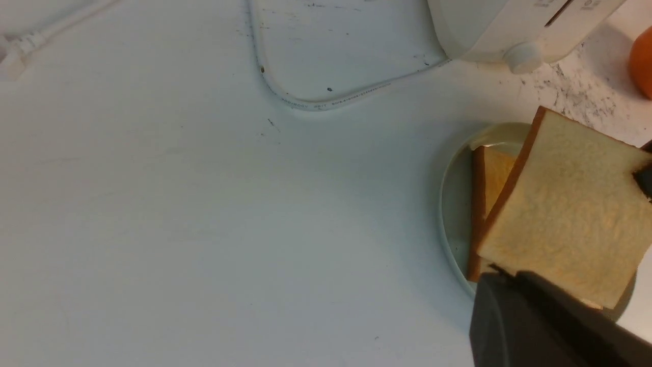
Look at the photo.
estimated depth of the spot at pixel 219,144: 34 cm
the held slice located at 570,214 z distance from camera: 32 cm
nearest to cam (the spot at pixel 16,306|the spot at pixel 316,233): the spot at pixel 16,306
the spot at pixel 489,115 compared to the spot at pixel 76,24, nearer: the spot at pixel 76,24
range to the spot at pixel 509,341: 9 cm
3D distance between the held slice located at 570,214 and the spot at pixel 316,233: 18 cm
